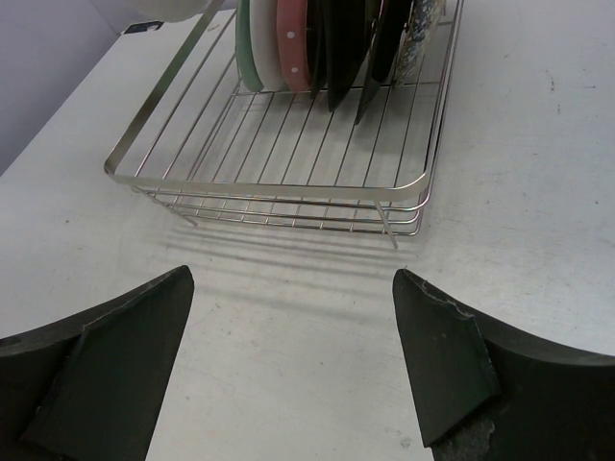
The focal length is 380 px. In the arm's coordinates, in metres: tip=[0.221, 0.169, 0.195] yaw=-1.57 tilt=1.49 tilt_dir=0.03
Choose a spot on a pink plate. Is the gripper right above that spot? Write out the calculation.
Pink plate: at (291, 43)
Spot straight below the gripper: (375, 383)
Gap right in the image ≈ -0.033 m
Gap up in the image ≈ 0.296 m
Image right, in the arm's axes = (cos(yaw), sin(yaw)) = (cos(-1.57), sin(-1.57)) = (0.001, -1.000)
Image up, in the arm's axes = (-sin(yaw), cos(yaw)) = (1.000, 0.001)
Move = gap right × image right + gap up × image up = -0.033 × (0.001, -1.000) + 0.296 × (1.000, 0.001) = (0.296, 0.033) m
Goal = tip + move = (0.221, 0.169) + (0.296, 0.033) = (0.517, 0.202) m
Length of the move = √(0.296² + 0.033²) = 0.298 m
Lined up (within 0.02 m)? 0.298 ≥ 0.02, so no
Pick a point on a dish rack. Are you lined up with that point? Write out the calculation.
Dish rack: at (288, 187)
Spot straight below the gripper: (375, 383)
Gap right in the image ≈ -0.032 m
Gap up in the image ≈ 0.114 m
Image right, in the arm's axes = (cos(yaw), sin(yaw)) = (cos(-1.57), sin(-1.57)) = (0.001, -1.000)
Image up, in the arm's axes = (-sin(yaw), cos(yaw)) = (1.000, 0.001)
Move = gap right × image right + gap up × image up = -0.032 × (0.001, -1.000) + 0.114 × (1.000, 0.001) = (0.114, 0.032) m
Goal = tip + move = (0.221, 0.169) + (0.114, 0.032) = (0.335, 0.201) m
Length of the move = √(0.114² + 0.032²) = 0.118 m
Lined up (within 0.02 m)? 0.118 ≥ 0.02, so no
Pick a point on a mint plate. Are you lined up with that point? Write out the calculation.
Mint plate: at (245, 48)
Spot straight below the gripper: (375, 383)
Gap right in the image ≈ -0.082 m
Gap up in the image ≈ 0.307 m
Image right, in the arm's axes = (cos(yaw), sin(yaw)) = (cos(-1.57), sin(-1.57)) = (0.001, -1.000)
Image up, in the arm's axes = (-sin(yaw), cos(yaw)) = (1.000, 0.001)
Move = gap right × image right + gap up × image up = -0.082 × (0.001, -1.000) + 0.307 × (1.000, 0.001) = (0.307, 0.082) m
Goal = tip + move = (0.221, 0.169) + (0.307, 0.082) = (0.528, 0.251) m
Length of the move = √(0.307² + 0.082²) = 0.318 m
Lined up (within 0.02 m)? 0.318 ≥ 0.02, so no
